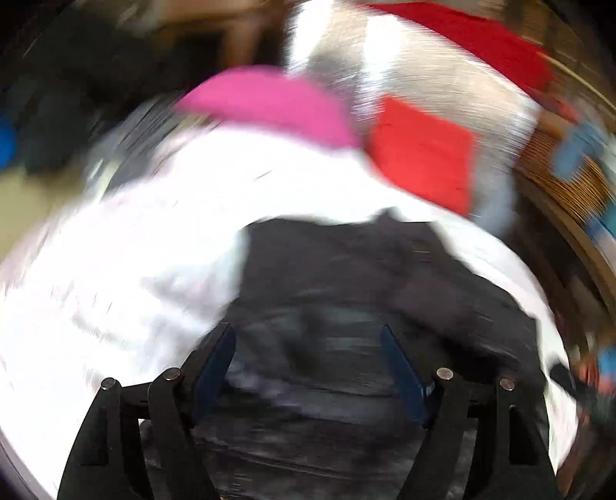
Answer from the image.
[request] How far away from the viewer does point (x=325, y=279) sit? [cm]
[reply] About 27.4 centimeters.
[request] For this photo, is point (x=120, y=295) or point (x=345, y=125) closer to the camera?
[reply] Point (x=120, y=295).
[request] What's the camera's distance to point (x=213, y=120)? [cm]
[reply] About 42.2 centimeters.
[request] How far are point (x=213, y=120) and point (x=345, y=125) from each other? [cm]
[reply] About 28.5 centimeters.
